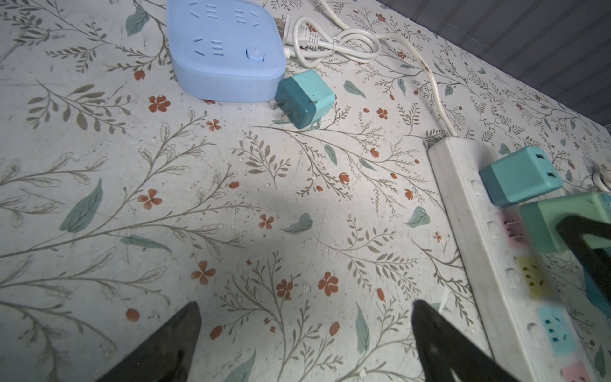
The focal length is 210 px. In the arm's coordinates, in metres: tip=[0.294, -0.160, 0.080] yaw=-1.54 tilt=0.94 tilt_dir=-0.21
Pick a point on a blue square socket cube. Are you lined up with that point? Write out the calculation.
Blue square socket cube: at (520, 177)
Spot straight below the gripper: (274, 308)
Offset right in the picture ≈ 0.214 m
Offset up in the picture ≈ 0.099 m
Picture right, in the arm's axes = (cos(yaw), sin(yaw)) = (cos(-1.54), sin(-1.54)) = (0.031, -1.000)
Picture up, in the arm's axes = (-sin(yaw), cos(yaw)) = (1.000, 0.031)
Move = offset right × picture right + offset up × picture up = 0.214 × (0.031, -1.000) + 0.099 × (1.000, 0.031) = (0.106, -0.211) m
Target = tip + move = (0.294, -0.160) + (0.106, -0.211) = (0.400, -0.371) m
Distance to move = √(0.106² + (-0.211)²) = 0.236 m
Lined up (within 0.02 m)? 0.236 ≥ 0.02, so no
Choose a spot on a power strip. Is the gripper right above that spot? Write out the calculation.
Power strip: at (537, 349)
Spot straight below the gripper: (274, 308)
Offset right in the picture ≈ 0.215 m
Offset up in the picture ≈ -0.032 m
Picture right, in the arm's axes = (cos(yaw), sin(yaw)) = (cos(-1.54), sin(-1.54)) = (0.031, -1.000)
Picture up, in the arm's axes = (-sin(yaw), cos(yaw)) = (1.000, 0.031)
Move = offset right × picture right + offset up × picture up = 0.215 × (0.031, -1.000) + (-0.032) × (1.000, 0.031) = (-0.025, -0.216) m
Target = tip + move = (0.294, -0.160) + (-0.025, -0.216) = (0.269, -0.376) m
Distance to move = √((-0.025)² + (-0.216)²) = 0.217 m
Lined up (within 0.02 m)? 0.217 ≥ 0.02, so no
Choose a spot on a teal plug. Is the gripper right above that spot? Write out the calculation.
Teal plug: at (304, 96)
Spot straight below the gripper: (274, 308)
Offset right in the picture ≈ 0.013 m
Offset up in the picture ≈ 0.164 m
Picture right, in the arm's axes = (cos(yaw), sin(yaw)) = (cos(-1.54), sin(-1.54)) = (0.031, -1.000)
Picture up, in the arm's axes = (-sin(yaw), cos(yaw)) = (1.000, 0.031)
Move = offset right × picture right + offset up × picture up = 0.013 × (0.031, -1.000) + 0.164 × (1.000, 0.031) = (0.164, -0.008) m
Target = tip + move = (0.294, -0.160) + (0.164, -0.008) = (0.458, -0.168) m
Distance to move = √(0.164² + (-0.008)²) = 0.164 m
Lined up (within 0.02 m)? 0.164 ≥ 0.02, so no
